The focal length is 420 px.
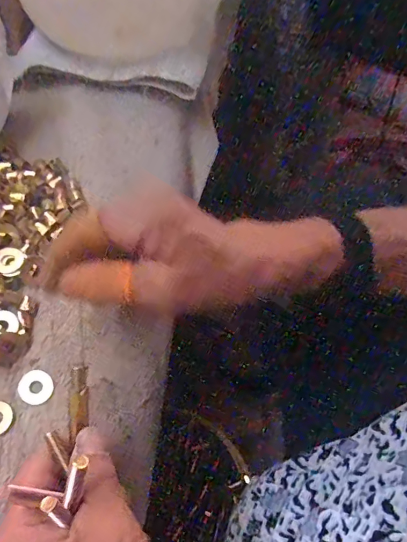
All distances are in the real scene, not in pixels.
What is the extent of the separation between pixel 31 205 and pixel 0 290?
0.071 metres

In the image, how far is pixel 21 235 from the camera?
0.292 metres

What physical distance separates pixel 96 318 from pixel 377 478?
0.666 feet

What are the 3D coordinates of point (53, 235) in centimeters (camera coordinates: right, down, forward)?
(-10.6, -2.3, 29.6)

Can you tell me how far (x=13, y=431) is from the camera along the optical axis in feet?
0.772

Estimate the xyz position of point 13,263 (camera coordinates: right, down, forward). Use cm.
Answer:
(-12.8, -0.3, 27.9)

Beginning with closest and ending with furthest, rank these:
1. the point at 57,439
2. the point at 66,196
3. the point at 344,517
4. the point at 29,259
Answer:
the point at 57,439 → the point at 344,517 → the point at 29,259 → the point at 66,196

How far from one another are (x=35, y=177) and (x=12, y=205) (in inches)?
1.20

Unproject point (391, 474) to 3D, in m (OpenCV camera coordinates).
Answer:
(0.113, 0.124, 0.246)

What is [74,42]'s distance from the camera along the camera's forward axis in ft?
1.126

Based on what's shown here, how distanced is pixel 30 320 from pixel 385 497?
0.237 meters

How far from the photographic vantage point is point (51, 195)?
1.024 feet

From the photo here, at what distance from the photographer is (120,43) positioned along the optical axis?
335mm

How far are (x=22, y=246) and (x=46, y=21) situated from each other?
0.170 m

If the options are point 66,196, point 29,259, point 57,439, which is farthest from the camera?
point 66,196

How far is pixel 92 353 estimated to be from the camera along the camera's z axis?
0.261 m

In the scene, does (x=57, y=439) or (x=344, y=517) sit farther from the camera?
(x=344, y=517)

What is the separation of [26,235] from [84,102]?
12.2 cm

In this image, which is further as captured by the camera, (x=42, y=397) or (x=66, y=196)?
(x=66, y=196)

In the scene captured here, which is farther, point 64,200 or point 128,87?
point 128,87

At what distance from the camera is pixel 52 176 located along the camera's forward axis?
320mm

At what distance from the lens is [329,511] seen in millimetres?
245

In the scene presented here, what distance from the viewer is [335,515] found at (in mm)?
240
